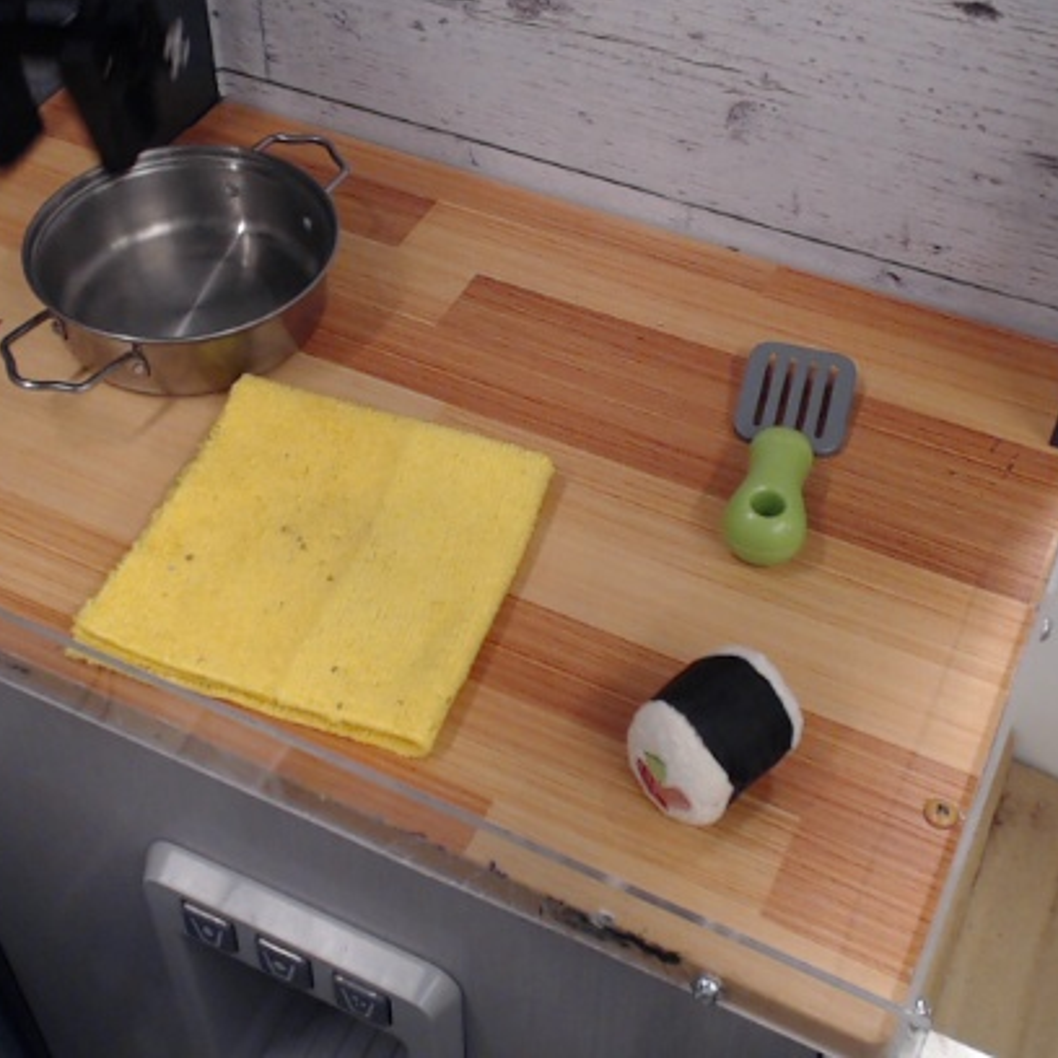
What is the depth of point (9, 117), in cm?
49.9
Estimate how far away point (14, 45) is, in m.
0.47
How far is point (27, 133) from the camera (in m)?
0.51
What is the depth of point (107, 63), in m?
0.45
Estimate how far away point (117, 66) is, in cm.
45.7
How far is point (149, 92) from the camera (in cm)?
48.2
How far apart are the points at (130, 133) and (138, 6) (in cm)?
5.3
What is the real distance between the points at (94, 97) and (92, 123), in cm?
1.1
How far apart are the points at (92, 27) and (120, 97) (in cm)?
2.2
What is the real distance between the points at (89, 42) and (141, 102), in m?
0.04
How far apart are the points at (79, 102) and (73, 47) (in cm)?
1.8
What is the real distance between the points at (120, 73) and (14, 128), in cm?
6.2
